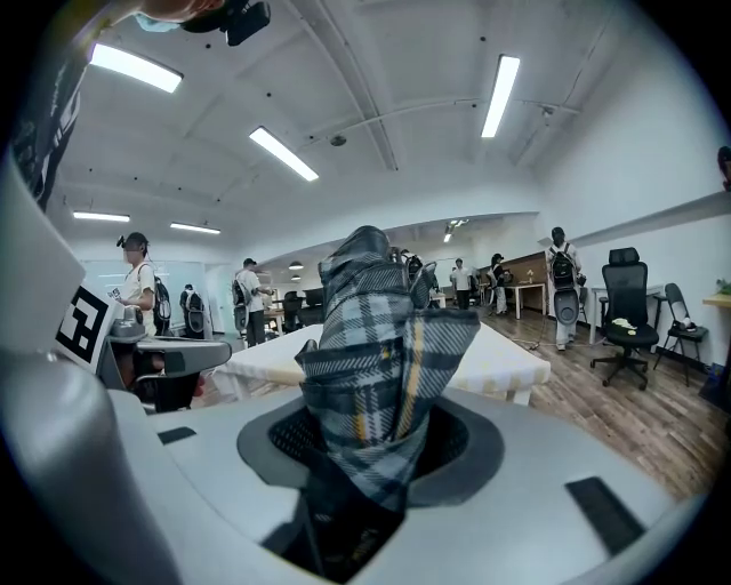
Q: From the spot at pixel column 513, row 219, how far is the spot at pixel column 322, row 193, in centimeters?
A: Somewhere around 512.0cm.
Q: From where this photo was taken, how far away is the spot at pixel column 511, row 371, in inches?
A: The depth is 14.5in.
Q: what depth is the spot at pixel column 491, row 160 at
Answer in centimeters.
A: Close to 267.9cm.
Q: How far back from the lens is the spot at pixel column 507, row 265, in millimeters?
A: That's 4408mm.
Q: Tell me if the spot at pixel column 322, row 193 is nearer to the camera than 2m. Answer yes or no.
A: No.
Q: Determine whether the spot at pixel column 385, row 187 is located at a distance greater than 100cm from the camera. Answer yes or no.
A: Yes.
